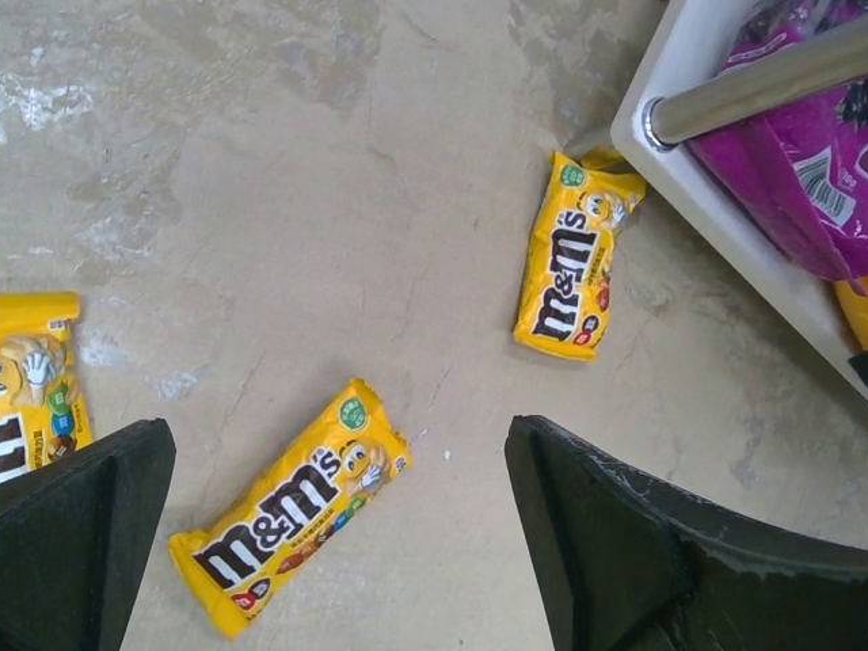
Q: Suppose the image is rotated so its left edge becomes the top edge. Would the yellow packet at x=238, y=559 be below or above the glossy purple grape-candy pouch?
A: above
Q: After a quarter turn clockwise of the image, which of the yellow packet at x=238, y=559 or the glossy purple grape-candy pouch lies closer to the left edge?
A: the yellow packet
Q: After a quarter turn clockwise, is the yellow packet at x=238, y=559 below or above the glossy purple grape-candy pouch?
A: above
